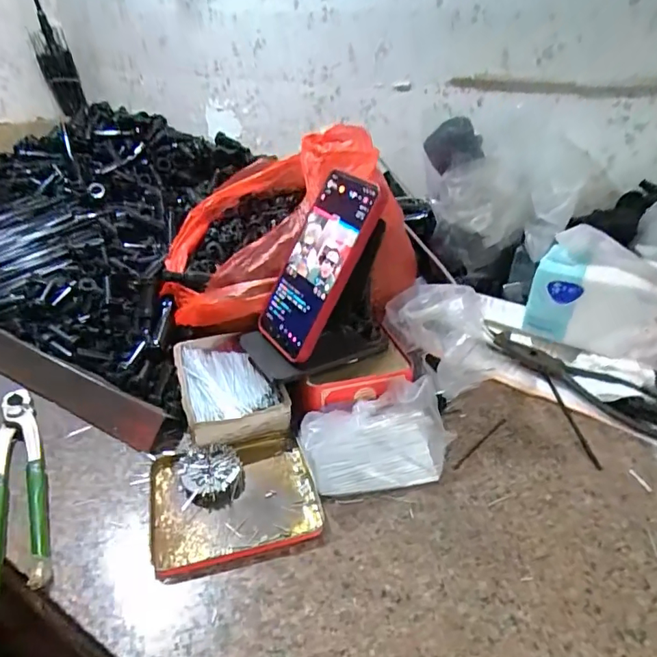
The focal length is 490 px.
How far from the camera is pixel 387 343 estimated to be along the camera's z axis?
470 mm

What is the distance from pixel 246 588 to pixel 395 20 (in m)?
0.639

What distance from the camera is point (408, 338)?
0.491 metres

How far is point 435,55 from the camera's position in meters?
0.647

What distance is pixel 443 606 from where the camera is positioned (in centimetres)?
31.1

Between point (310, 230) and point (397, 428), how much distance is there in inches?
7.37

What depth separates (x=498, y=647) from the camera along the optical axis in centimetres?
28.9

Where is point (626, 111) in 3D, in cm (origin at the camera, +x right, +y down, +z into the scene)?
(33.5, -24.4, 55.7)

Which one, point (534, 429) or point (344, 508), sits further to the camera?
point (534, 429)

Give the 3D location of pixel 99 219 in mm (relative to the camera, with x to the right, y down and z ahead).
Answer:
(-328, -156, 709)

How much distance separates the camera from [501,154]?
1.902ft

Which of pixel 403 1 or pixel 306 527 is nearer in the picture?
pixel 306 527

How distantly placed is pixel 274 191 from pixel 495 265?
29.2cm

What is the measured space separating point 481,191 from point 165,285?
1.254 ft

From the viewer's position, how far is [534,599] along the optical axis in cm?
31.3

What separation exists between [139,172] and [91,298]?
484 millimetres

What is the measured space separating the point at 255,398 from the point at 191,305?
0.431ft

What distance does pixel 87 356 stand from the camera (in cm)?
51.4

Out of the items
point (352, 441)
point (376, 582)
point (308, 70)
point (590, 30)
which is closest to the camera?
point (376, 582)

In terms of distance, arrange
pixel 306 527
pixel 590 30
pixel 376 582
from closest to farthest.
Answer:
1. pixel 376 582
2. pixel 306 527
3. pixel 590 30

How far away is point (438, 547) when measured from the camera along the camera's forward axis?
13.49 inches

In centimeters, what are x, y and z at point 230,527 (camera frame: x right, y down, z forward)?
(-7.0, 14.3, 35.5)

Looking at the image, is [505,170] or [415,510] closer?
[415,510]
